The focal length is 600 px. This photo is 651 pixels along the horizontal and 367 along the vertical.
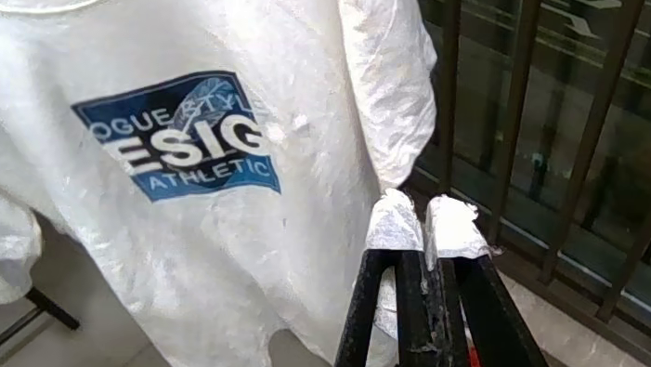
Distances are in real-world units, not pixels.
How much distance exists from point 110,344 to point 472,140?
3.475ft

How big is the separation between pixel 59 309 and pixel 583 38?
138.2 cm

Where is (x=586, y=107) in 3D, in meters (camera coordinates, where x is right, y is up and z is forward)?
(0.382, 0.112, 0.862)

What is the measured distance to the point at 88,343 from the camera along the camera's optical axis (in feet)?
5.108

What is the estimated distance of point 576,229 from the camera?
1056mm

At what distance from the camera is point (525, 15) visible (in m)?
0.841

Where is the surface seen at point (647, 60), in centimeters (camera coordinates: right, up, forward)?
(40.9, 15.6, 74.5)

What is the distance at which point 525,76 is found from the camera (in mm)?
908

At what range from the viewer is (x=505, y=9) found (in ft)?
2.845

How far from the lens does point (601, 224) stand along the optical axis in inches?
39.55

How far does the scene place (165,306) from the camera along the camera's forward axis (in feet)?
2.215

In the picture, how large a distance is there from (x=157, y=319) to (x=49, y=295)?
3.689 feet

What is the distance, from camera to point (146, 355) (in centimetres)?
151.6

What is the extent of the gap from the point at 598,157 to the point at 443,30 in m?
0.319

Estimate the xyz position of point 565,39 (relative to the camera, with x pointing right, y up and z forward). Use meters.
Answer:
(0.331, 0.199, 0.824)

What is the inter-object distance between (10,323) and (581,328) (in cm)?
140.2

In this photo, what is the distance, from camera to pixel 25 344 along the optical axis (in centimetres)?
156.7

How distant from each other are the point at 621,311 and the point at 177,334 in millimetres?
817
